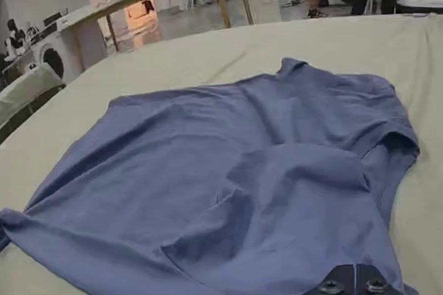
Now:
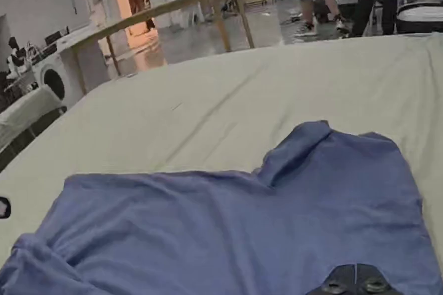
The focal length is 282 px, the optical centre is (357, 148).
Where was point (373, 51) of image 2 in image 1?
[371, 26]
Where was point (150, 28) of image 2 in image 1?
[148, 10]
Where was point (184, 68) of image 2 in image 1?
[185, 42]
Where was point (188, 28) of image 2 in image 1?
[187, 11]
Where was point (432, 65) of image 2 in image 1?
[428, 40]
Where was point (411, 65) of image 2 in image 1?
[407, 40]
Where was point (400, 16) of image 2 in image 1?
[400, 1]
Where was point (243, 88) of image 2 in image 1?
[244, 57]
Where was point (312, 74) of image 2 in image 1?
[311, 46]
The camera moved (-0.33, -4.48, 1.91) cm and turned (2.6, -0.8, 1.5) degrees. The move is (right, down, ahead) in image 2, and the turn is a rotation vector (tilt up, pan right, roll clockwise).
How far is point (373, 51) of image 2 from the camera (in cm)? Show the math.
Match in image 1: (371, 26)
Lens distortion: too large to triangulate
Estimated depth ~ 80.4 cm
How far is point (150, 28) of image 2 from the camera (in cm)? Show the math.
Match in image 1: (148, 10)
Lens distortion: too large to triangulate
Estimated depth ~ 604.3 cm
